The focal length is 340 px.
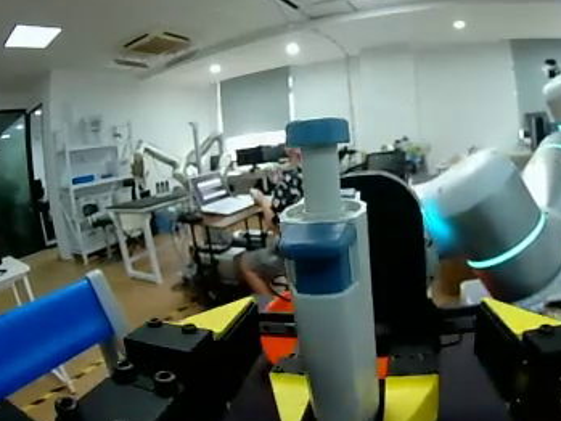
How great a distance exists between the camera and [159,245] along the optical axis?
4471mm

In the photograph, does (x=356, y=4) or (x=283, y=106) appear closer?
(x=356, y=4)

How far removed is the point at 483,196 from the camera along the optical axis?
0.887ft

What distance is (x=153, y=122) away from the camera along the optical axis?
5.281 metres

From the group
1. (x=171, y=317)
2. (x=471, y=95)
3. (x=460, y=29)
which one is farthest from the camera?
(x=471, y=95)

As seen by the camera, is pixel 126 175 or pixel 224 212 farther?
pixel 126 175

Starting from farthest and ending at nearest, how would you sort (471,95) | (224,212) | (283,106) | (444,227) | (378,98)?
(283,106) → (378,98) → (471,95) → (224,212) → (444,227)

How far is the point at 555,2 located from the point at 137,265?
5519 mm

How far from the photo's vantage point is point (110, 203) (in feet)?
14.528

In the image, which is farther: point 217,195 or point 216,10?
point 216,10

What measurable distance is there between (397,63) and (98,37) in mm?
4234

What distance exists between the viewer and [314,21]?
3.584 m

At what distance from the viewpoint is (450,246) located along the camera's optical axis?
308 millimetres

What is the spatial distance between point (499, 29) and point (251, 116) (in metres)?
4.390

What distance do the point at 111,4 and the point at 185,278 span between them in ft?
8.573

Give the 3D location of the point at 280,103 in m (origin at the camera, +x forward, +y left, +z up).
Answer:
(5.760, 0.043, 1.844)

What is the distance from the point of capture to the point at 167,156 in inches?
110.76

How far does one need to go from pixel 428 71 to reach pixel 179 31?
361.2 cm

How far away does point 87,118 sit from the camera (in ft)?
13.746

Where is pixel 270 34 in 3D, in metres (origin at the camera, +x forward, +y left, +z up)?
(3.850, 0.211, 2.154)

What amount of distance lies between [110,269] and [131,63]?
2.728m

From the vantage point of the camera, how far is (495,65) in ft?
13.132

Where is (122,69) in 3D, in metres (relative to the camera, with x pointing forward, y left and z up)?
(4.676, 2.618, 2.073)
